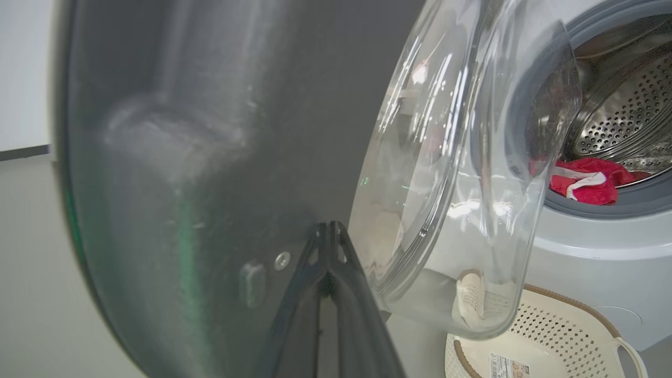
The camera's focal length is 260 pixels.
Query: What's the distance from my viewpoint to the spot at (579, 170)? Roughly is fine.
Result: Roughly 476 mm
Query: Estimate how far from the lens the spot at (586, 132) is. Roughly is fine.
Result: Roughly 602 mm
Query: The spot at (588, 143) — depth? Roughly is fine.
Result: Roughly 609 mm
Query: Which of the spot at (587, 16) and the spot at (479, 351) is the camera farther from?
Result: The spot at (479, 351)
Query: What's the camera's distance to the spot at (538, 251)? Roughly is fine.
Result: Roughly 471 mm
